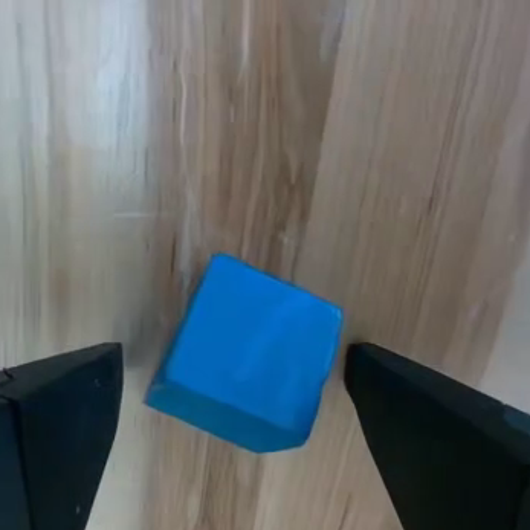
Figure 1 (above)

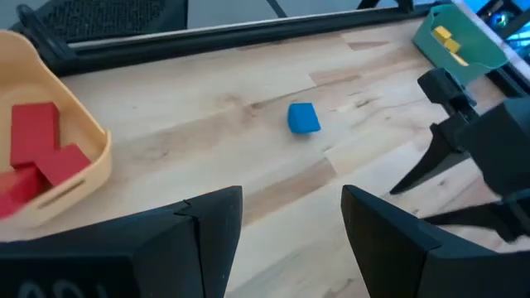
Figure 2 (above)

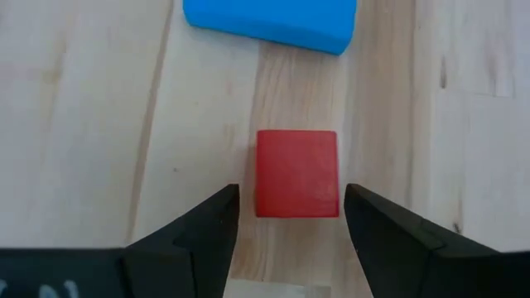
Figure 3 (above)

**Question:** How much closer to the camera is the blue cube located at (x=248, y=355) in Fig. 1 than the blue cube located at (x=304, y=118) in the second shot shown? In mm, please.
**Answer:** 244 mm.

